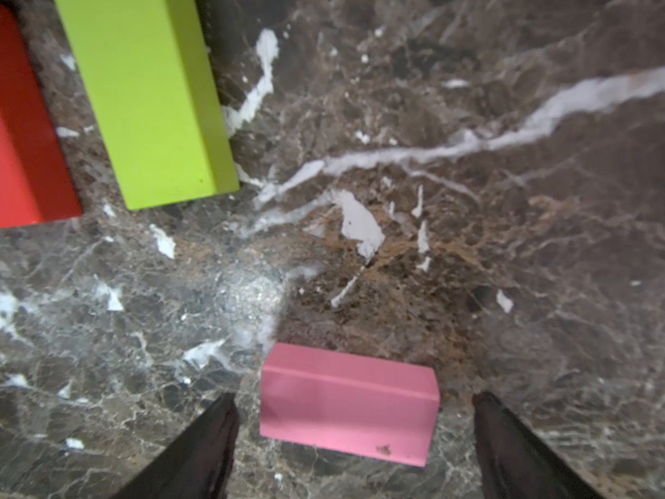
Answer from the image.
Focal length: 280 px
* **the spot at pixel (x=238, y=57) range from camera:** 3.4in.
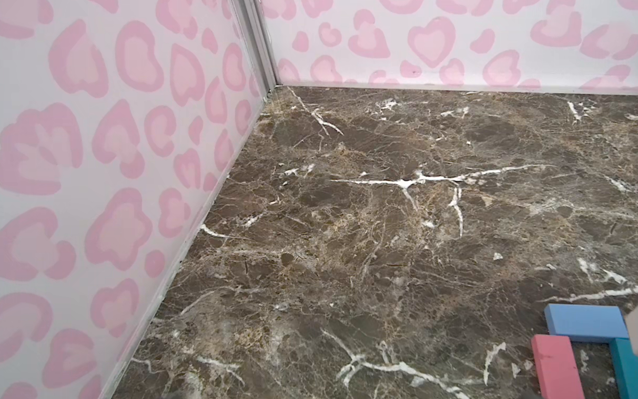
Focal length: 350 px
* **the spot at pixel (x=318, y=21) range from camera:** 23.5in.
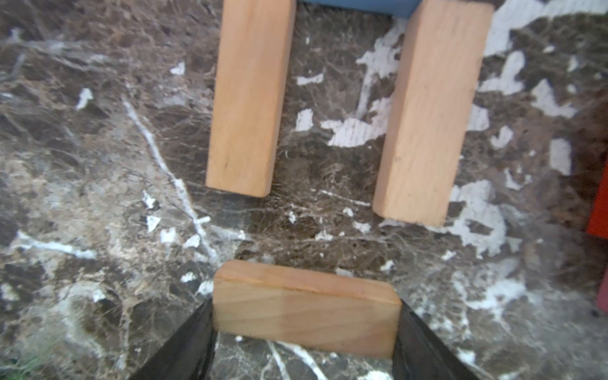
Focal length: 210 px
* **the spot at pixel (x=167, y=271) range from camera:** 4.2in.
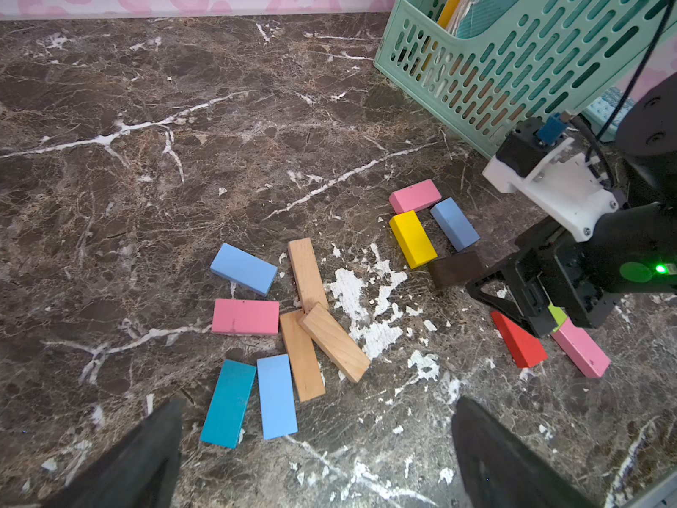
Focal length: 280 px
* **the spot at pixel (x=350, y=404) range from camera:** 10.6in.
